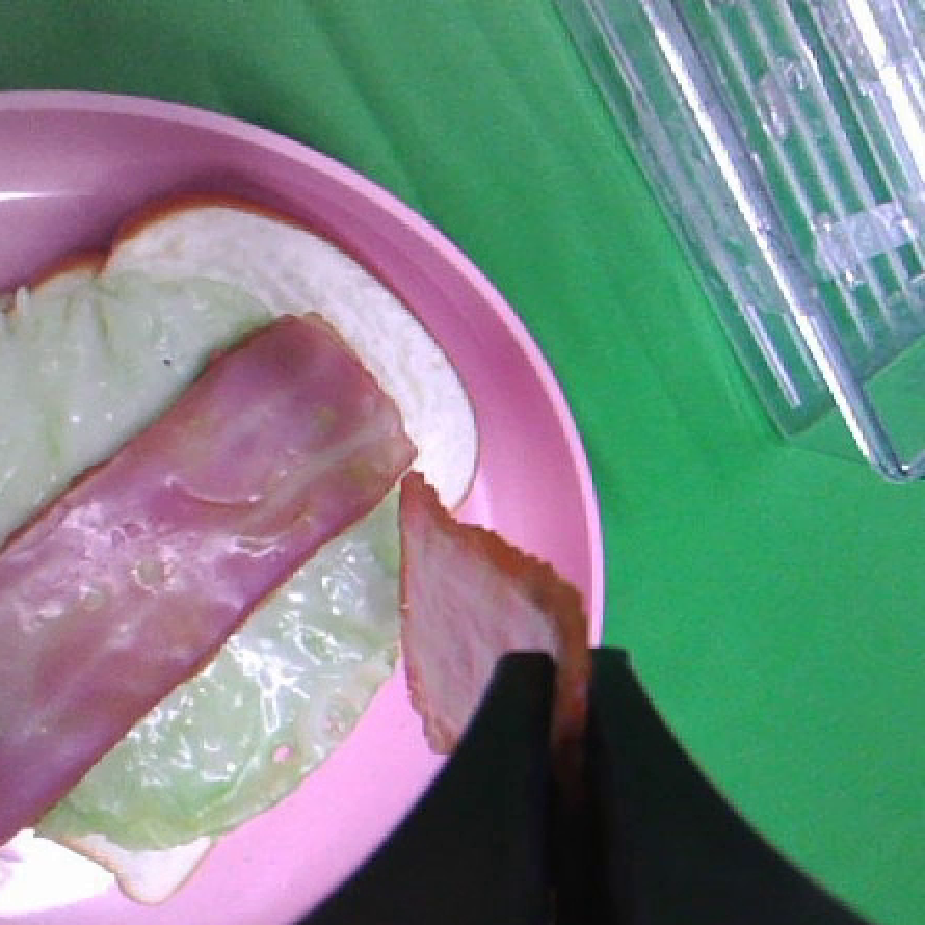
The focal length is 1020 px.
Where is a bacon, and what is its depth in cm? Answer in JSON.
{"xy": [109, 601], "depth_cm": 20.0}
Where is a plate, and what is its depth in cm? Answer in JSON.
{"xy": [15, 181], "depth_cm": 20.6}
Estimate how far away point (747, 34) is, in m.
0.30
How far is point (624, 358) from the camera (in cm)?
28.5
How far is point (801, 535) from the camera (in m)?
0.32
